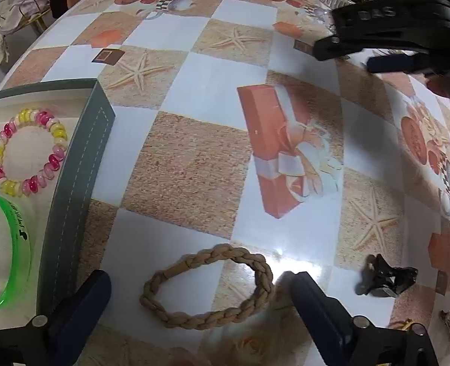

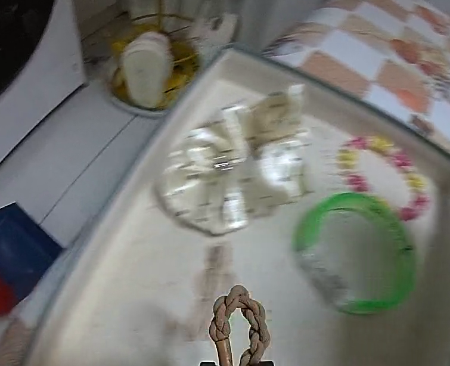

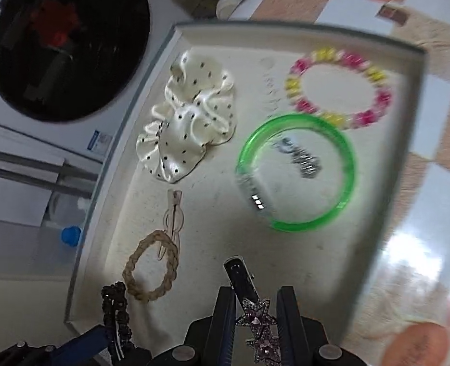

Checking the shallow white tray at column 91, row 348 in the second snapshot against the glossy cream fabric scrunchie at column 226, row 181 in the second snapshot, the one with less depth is the shallow white tray.
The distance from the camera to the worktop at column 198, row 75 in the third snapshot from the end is 16 centimetres.
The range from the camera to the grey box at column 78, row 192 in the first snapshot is 10 centimetres.
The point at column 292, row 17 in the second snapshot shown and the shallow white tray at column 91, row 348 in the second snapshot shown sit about 94 centimetres from each other.
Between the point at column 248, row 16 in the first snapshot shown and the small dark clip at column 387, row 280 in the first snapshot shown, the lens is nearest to the small dark clip at column 387, row 280 in the first snapshot shown.
